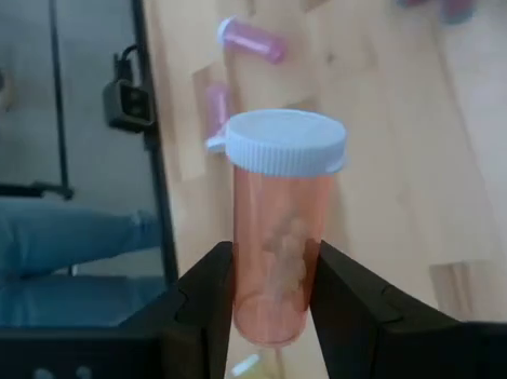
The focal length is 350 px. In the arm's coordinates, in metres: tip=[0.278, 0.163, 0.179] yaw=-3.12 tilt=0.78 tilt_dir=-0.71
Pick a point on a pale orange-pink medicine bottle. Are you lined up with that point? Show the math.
Pale orange-pink medicine bottle: pixel (276, 259)
Going straight down, the gripper lands at: (398, 248)
Error right in the picture ≈ 0.014 m, ignoring height (the point only appears left of the landing spot because of the viewpoint)
Error up in the picture ≈ 0.001 m
Picture right, in the arm's axes = (cos(yaw), sin(yaw)) = (cos(-3.12), sin(-3.12)) = (-1.000, -0.022)
Picture up, in the arm's axes = (-sin(yaw), cos(yaw)) = (0.022, -1.000)
Move = error right × picture right + error up × picture up = 0.014 × (-1.000, -0.022) + 0.001 × (0.022, -1.000) = (-0.014, -0.001) m
New position = tip + move = (0.278, 0.163) + (-0.014, -0.001) = (0.264, 0.162) m
Distance to move = √((-0.014)² + (-0.001)²) = 0.014 m
Lined up (within 0.02 m)? 0.014 < 0.02, so yes
